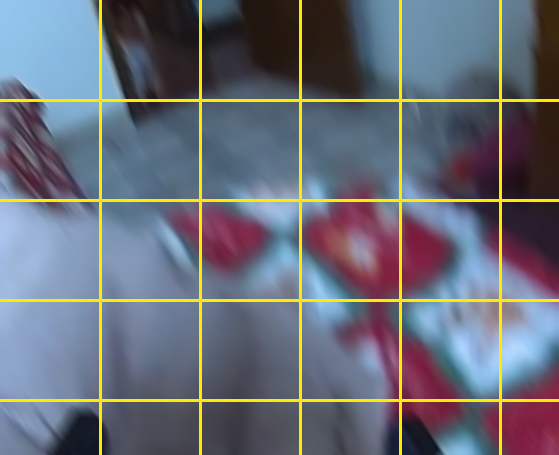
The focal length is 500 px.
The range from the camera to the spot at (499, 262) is 28.3 centimetres.
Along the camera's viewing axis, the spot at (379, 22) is 187.1 centimetres out.
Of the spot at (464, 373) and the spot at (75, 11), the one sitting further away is the spot at (75, 11).
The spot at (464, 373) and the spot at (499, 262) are 8.7 centimetres apart.
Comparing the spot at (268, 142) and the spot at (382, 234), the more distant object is the spot at (268, 142).
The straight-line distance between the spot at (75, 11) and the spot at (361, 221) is 219.3 centimetres.
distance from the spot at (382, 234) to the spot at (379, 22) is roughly 178.9 centimetres
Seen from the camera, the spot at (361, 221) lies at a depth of 34.4 centimetres.
